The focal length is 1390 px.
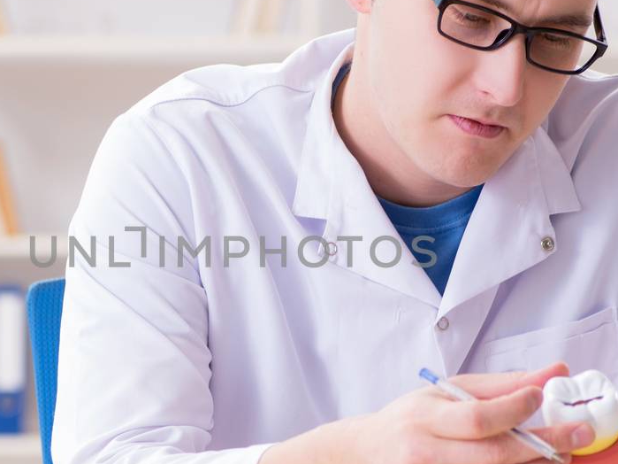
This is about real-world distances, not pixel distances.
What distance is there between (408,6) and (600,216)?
0.32 meters

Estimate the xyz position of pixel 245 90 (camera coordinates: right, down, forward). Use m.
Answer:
(-0.07, -0.15, 1.49)

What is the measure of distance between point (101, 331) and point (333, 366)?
0.26 m

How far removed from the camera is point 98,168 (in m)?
1.43

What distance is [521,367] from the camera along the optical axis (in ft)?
4.62

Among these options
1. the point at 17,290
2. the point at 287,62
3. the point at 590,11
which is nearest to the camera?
the point at 590,11

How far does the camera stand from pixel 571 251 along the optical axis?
145 centimetres

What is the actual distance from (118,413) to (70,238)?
0.24 metres

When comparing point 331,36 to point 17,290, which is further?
point 17,290

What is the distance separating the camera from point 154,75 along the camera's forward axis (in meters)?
3.11

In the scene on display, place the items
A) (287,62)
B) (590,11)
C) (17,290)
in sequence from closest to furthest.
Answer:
(590,11) < (287,62) < (17,290)

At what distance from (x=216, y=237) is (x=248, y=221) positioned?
0.12 feet

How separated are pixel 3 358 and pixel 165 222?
1.62 metres

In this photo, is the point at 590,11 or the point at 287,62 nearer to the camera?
the point at 590,11

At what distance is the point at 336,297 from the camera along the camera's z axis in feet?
4.59

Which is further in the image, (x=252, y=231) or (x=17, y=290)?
(x=17, y=290)

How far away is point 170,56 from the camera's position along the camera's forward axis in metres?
3.01

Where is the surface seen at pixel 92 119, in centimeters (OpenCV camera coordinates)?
(-49, -26, 313)

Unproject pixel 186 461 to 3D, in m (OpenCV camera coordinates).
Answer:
(-0.10, 0.18, 1.11)

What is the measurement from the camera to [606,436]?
90 cm

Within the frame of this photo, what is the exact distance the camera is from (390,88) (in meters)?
1.36

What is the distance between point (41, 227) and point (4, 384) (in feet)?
1.35

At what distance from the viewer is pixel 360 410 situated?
1.40 metres
